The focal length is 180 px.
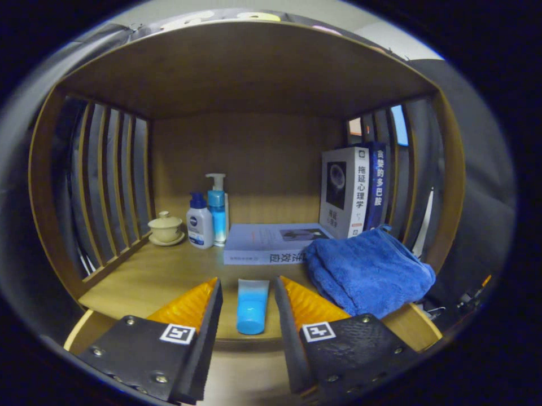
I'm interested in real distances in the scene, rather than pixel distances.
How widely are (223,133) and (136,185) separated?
0.279 m

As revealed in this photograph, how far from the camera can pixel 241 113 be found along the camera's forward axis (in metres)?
0.423

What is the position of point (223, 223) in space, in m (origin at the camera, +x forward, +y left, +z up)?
(0.397, 0.104, -0.052)

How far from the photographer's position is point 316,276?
23.4cm

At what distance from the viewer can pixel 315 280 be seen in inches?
9.67

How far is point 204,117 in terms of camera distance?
0.412 meters

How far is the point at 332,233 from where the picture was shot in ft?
1.342

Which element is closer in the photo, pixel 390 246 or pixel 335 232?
pixel 390 246

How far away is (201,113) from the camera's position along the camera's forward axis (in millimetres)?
400

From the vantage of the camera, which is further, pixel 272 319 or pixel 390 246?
pixel 390 246

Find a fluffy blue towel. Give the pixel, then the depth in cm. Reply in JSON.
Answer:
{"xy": [371, 273], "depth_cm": 19.1}

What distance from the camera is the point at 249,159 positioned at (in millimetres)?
451

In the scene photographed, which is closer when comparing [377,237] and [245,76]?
[245,76]

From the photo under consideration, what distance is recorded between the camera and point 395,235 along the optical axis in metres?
0.292

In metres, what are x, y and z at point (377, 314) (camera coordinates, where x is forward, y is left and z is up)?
(0.145, -0.128, -0.140)

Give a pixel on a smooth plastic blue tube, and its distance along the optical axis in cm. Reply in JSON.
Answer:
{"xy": [251, 308], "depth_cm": 17.4}

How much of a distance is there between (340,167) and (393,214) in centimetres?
15.5

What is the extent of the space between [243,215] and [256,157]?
0.176 metres

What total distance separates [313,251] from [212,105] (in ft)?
1.343

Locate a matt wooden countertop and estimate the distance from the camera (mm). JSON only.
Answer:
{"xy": [151, 276], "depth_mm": 245}
